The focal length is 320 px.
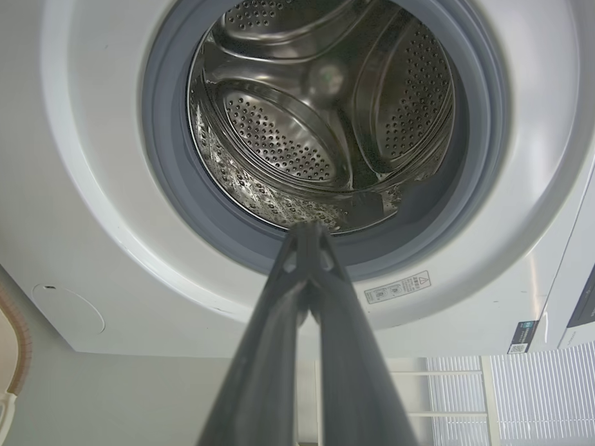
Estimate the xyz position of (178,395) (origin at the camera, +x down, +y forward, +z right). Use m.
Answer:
(0.457, 0.862, -0.316)

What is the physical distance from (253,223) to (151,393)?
23.24 inches

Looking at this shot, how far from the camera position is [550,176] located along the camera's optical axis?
0.930ft

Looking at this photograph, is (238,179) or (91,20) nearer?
(91,20)

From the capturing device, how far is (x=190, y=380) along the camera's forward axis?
92.6 centimetres

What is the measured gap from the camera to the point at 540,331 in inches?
15.23

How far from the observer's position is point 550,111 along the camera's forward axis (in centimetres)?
25.4

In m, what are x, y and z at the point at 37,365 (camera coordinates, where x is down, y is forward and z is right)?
(0.228, 0.516, -0.414)

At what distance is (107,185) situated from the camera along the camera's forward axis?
362mm

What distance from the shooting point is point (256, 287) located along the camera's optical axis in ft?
1.40

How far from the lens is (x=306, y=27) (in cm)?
57.6

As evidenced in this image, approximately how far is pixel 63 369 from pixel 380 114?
2.468 ft

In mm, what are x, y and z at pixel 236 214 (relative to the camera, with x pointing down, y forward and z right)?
(-11, 428, -82)

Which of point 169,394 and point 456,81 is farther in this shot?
point 169,394

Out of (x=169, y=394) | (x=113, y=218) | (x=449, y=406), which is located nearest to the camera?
(x=113, y=218)

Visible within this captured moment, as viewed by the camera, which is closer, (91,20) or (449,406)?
(91,20)

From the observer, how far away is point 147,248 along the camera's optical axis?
406 millimetres

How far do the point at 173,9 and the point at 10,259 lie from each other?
0.40m

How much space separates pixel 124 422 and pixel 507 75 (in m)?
0.87

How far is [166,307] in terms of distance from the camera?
1.459 feet

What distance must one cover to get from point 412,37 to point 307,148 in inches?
11.87

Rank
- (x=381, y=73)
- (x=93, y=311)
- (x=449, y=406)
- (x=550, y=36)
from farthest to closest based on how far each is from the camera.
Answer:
(x=449, y=406)
(x=381, y=73)
(x=93, y=311)
(x=550, y=36)

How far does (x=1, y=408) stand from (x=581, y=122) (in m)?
0.63
